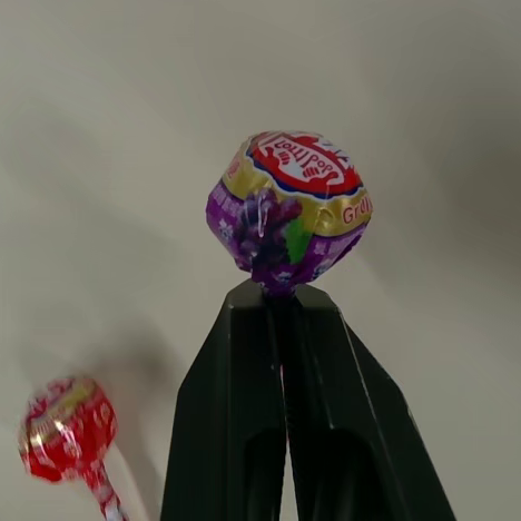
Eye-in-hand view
- How wide does the hand have to open to take the purple lollipop? Round it. Tell me briefly.
- Around 3 cm, I'd say.
- How far does the camera sit from the purple lollipop? Round it. Answer in a sentence.
- It's 7 cm away.
